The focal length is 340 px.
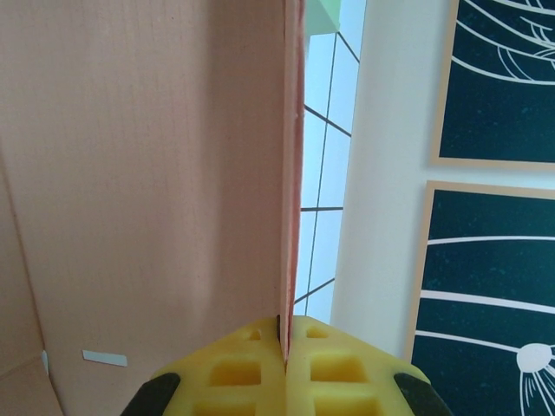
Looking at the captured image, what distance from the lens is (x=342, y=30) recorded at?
15.41 inches

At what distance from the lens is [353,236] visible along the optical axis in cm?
50.0

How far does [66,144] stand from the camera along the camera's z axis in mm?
133

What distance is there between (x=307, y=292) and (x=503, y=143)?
30.6 cm

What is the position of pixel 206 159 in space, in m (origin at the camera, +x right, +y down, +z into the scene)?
(-0.024, -0.018, 0.118)

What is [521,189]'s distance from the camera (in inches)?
16.33

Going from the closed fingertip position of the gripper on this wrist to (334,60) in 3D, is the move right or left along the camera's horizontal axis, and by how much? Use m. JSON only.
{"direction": "right", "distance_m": 0.062}

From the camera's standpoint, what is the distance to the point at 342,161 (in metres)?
0.45

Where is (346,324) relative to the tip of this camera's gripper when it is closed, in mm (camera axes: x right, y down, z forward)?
(102, 135, 420)

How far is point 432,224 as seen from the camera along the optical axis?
460mm

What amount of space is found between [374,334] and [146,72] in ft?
1.58

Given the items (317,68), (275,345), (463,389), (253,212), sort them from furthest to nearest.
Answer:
1. (463,389)
2. (317,68)
3. (253,212)
4. (275,345)

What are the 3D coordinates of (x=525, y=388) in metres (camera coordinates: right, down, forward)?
(0.304, 0.217, 0.417)

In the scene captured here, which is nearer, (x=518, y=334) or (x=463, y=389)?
(x=518, y=334)

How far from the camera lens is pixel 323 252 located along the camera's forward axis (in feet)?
1.40

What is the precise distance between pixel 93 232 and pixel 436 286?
0.44m

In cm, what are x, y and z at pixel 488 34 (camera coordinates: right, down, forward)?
(26.7, -22.4, 42.8)

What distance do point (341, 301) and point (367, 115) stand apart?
10.69 inches

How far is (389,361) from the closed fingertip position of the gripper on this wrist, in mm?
34

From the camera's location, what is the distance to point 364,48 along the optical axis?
472 mm

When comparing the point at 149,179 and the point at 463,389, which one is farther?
the point at 463,389

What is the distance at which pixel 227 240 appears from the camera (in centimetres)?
12.2

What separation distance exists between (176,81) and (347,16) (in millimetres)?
361

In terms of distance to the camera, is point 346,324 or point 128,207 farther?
point 346,324

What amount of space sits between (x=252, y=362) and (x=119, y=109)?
10.1 cm

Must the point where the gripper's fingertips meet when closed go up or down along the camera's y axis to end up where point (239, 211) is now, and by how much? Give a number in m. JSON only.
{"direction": "up", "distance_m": 0.035}

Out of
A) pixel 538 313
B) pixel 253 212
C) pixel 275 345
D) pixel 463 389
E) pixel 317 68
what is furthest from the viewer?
pixel 463 389
